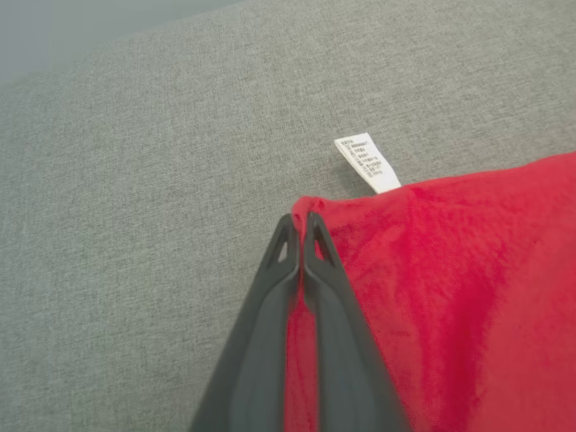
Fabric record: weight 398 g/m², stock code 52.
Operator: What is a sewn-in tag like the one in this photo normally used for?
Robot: It normally gives information such as the material and how to care for the item.
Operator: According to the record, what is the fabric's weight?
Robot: 398 g/m²
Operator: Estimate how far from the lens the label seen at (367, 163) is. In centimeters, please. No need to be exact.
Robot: 15 centimeters.
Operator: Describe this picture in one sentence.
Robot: Dark gripper fingers are at the edge of a bright red piece of fabric with a white printed tag, lying on a grey textured surface.
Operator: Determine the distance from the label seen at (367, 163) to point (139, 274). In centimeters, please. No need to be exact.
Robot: 13 centimeters.
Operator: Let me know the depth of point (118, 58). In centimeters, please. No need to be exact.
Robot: 22 centimeters.
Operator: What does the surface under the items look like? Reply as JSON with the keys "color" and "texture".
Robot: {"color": "grey", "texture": "woven, fabric-like"}
